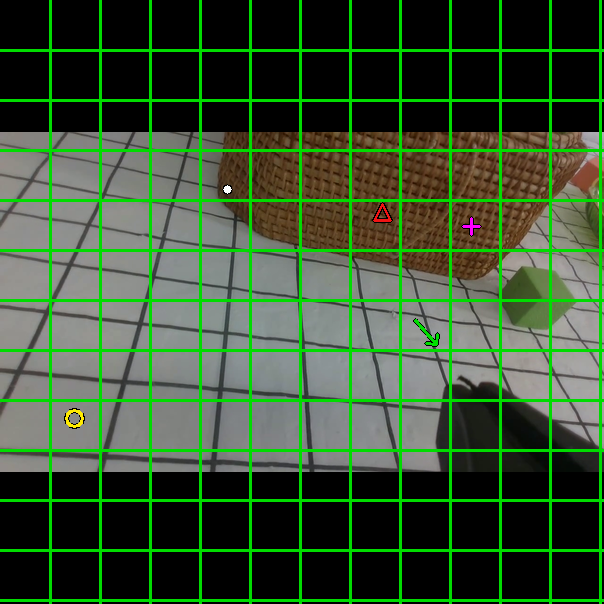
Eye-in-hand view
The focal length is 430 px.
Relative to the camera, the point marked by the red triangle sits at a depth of 12.0 inches.
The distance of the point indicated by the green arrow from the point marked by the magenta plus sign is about 3.7 inches.
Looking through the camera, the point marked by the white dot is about 12.9 inches away.
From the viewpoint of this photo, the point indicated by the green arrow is 11.5 inches away.
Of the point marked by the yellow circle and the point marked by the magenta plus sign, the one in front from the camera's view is the point marked by the yellow circle.
